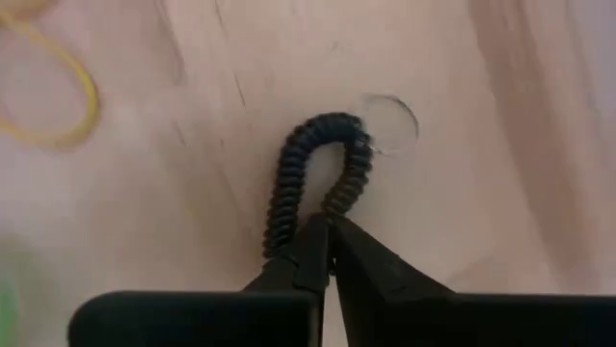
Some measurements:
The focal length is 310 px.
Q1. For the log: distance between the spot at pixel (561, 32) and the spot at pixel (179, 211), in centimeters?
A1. Roughly 17 centimeters

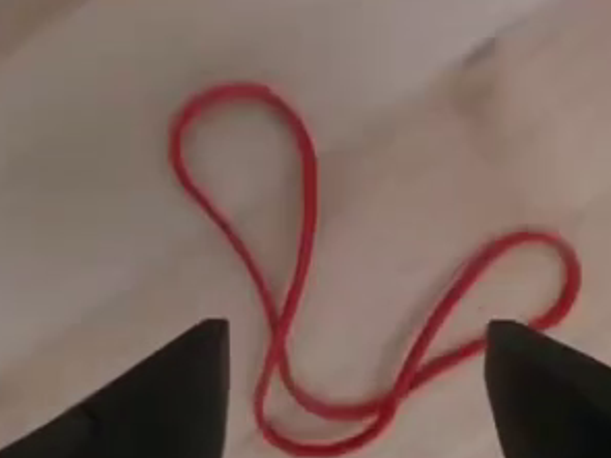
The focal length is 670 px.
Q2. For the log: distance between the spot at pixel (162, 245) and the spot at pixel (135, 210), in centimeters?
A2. Roughly 1 centimeter

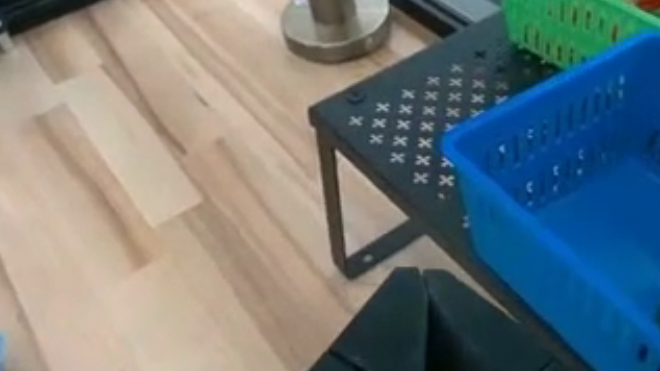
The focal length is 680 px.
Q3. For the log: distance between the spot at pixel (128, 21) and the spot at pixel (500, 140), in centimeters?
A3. Roughly 50 centimeters

